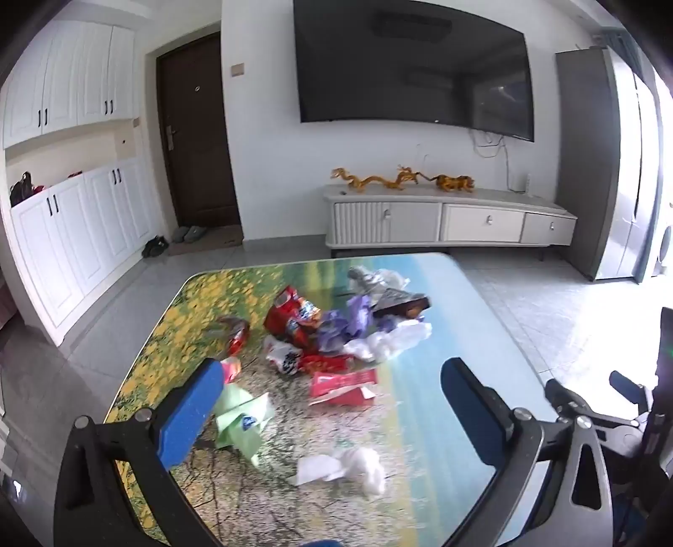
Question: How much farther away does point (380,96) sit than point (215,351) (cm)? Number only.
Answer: 79.3

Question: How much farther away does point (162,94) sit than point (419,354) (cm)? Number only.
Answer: 111.1

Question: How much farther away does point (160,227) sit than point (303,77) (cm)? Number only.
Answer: 92.0

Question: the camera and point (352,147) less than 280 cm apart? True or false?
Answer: True.

